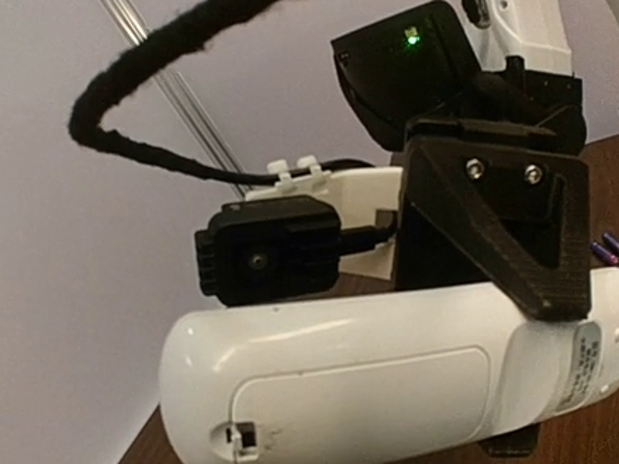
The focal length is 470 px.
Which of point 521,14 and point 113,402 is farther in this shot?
point 113,402

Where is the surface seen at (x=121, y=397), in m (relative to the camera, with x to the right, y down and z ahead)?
(-0.290, 0.252, 0.659)

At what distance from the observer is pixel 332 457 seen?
9.8 centimetres

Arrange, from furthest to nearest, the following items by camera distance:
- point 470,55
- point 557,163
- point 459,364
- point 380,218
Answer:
point 470,55
point 380,218
point 557,163
point 459,364

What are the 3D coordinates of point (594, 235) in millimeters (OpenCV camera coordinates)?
(303, 1, 442)

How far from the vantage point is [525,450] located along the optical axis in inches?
4.96

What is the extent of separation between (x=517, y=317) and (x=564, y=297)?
1.3 cm

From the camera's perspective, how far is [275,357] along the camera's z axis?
0.10 metres

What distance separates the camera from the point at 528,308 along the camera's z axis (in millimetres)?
107

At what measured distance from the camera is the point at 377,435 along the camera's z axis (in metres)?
0.10

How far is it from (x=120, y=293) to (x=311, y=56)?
19.73 inches

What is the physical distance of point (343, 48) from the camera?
0.770 feet

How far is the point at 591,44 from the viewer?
578 mm

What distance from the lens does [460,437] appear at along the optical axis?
0.11 m

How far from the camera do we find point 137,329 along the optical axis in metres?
0.72

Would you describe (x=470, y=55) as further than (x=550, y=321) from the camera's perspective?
Yes

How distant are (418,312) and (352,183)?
0.10 metres

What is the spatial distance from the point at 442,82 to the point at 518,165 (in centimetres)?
9.9

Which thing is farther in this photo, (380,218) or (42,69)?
(42,69)

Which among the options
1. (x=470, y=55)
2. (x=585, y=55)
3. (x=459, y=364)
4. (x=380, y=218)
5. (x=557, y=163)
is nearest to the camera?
(x=459, y=364)

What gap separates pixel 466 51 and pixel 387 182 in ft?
0.35

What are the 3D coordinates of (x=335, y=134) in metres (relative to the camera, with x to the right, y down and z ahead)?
(0.046, -0.174, 0.832)
